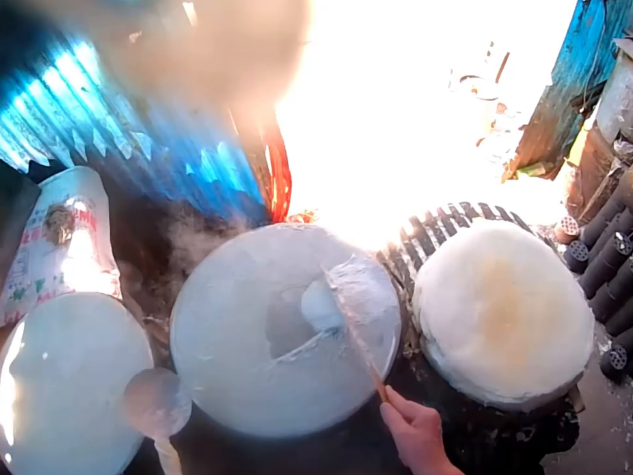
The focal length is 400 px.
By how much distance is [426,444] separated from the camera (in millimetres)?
408

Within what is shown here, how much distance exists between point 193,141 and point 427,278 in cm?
74.0

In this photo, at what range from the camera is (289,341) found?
583 mm

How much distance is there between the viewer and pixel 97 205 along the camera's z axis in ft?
3.15

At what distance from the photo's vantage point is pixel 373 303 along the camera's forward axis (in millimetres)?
612

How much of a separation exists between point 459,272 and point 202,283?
1.512ft

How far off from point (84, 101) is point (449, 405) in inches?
41.90

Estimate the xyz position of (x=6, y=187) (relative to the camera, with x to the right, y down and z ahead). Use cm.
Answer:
(-82.1, -16.2, 83.5)

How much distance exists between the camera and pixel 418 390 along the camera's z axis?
0.67m

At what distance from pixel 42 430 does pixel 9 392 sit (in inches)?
4.55

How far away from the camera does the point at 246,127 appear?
1.09 m

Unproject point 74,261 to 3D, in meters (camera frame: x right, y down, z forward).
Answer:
(-0.575, 0.046, 0.833)

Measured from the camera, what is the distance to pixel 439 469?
0.38 m

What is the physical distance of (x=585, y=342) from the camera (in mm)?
598

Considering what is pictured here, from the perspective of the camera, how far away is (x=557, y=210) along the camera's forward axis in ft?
4.89

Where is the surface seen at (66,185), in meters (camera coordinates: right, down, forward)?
(-0.671, -0.158, 0.934)
